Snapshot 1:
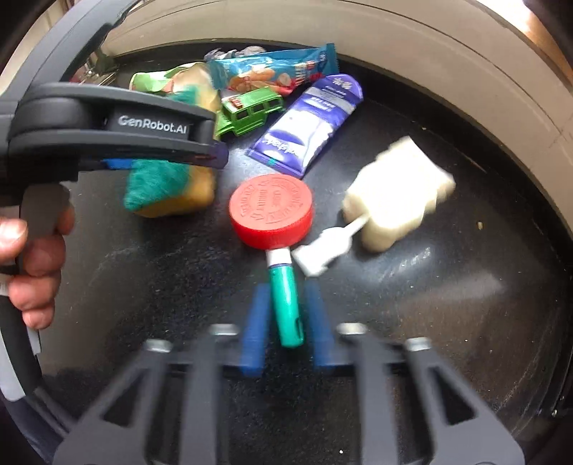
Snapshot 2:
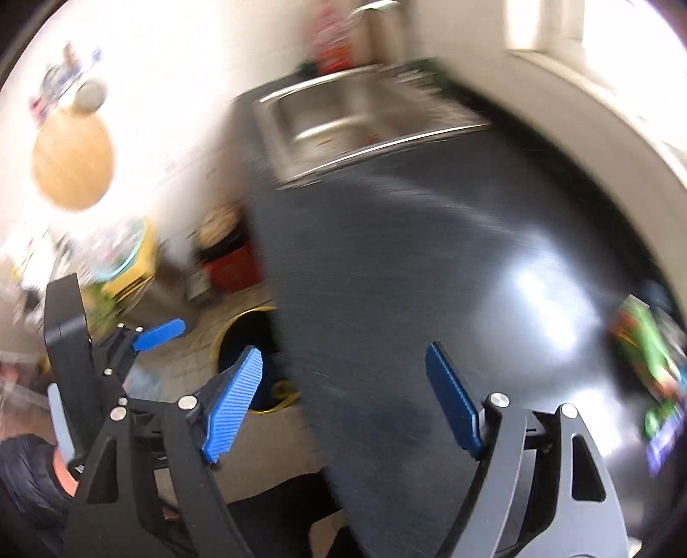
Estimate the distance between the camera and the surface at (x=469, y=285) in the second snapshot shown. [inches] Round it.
10in
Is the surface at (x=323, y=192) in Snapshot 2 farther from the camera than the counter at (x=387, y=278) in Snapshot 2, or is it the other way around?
the surface at (x=323, y=192) in Snapshot 2
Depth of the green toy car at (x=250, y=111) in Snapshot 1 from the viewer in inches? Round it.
7in
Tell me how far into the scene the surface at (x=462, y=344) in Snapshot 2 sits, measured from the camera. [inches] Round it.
9in
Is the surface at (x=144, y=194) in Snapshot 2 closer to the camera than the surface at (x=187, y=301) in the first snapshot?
no
